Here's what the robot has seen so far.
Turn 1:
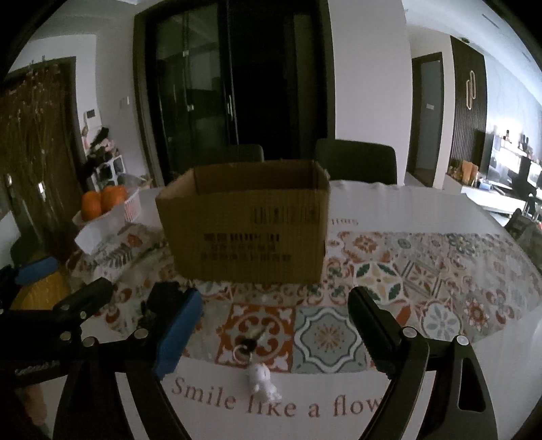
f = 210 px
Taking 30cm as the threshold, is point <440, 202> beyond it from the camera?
yes
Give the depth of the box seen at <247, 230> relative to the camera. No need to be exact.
Somewhere near 26cm.
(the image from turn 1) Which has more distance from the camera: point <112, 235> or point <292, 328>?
My answer is point <112, 235>.
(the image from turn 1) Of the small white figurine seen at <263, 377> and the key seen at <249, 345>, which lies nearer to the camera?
Looks like the small white figurine.
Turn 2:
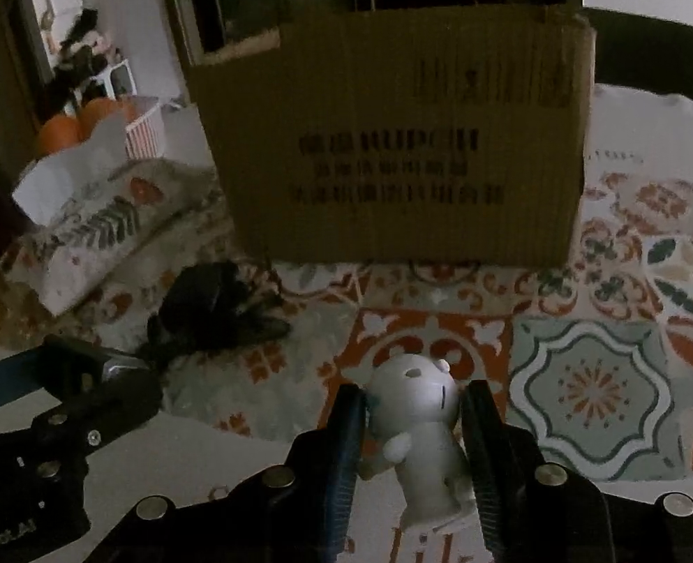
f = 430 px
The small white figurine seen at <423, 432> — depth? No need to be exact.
Looks like 10cm.
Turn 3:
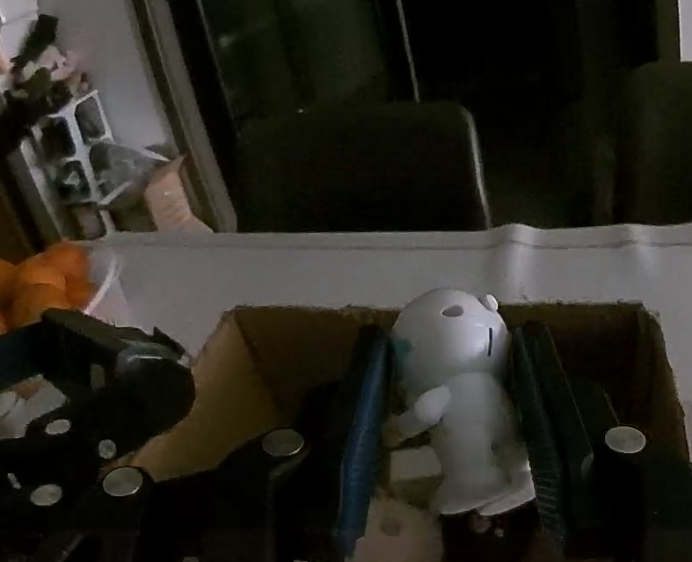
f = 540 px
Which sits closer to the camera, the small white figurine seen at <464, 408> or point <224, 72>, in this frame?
Looks like the small white figurine seen at <464, 408>.
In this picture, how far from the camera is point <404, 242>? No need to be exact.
Roughly 60cm.
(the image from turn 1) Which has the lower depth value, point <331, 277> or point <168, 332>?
Point <168, 332> is the nearer one.
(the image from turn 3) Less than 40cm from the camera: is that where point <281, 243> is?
no
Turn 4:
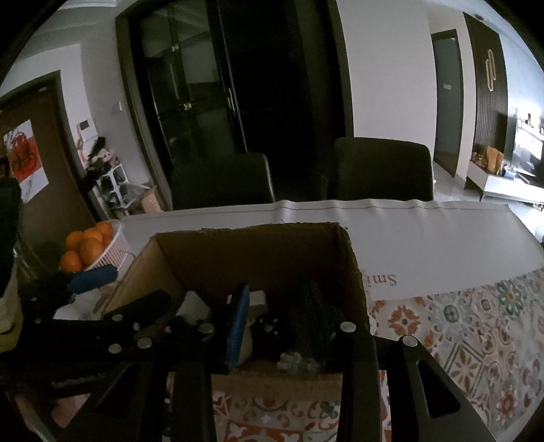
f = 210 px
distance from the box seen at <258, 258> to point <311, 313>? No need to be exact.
That's roughly 15cm.
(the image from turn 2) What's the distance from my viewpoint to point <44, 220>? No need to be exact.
Approximately 33cm.
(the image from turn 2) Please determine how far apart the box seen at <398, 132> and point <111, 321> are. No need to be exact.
Approximately 26cm.
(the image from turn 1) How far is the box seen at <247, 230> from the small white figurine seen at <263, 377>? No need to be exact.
Best guess: 18cm.
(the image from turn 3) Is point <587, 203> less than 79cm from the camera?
no
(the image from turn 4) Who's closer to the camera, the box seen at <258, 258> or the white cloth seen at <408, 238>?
It's the box.
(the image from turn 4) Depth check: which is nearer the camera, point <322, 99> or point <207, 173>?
Going with point <207, 173>.
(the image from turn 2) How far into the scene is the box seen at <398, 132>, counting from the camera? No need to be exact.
22cm or so.
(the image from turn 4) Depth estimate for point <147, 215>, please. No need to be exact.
I'd estimate 63cm.
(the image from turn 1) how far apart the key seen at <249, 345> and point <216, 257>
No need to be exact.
I get 13cm.
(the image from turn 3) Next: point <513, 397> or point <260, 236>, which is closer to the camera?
Closer: point <513, 397>
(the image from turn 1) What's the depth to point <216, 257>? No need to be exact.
I'd say 29cm.
